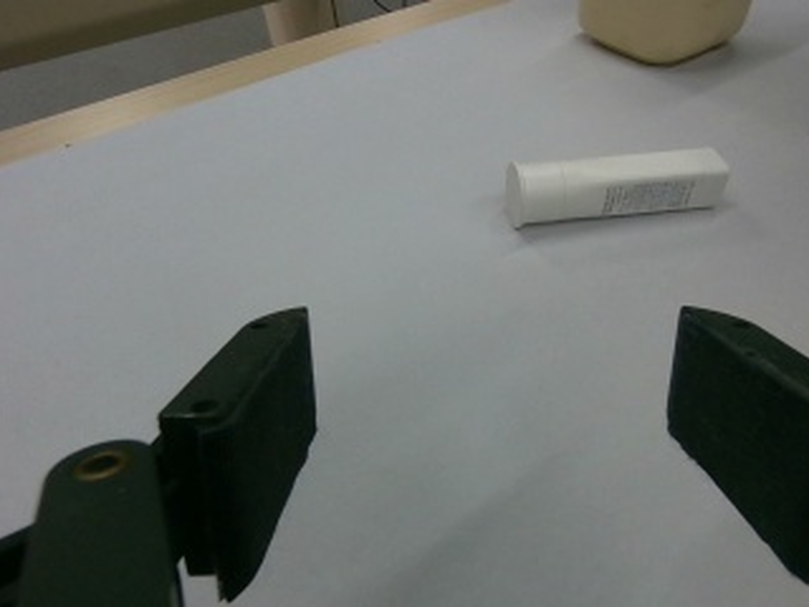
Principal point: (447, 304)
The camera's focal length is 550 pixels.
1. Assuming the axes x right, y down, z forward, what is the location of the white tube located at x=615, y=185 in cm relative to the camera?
(6.8, -4.8, 22.1)
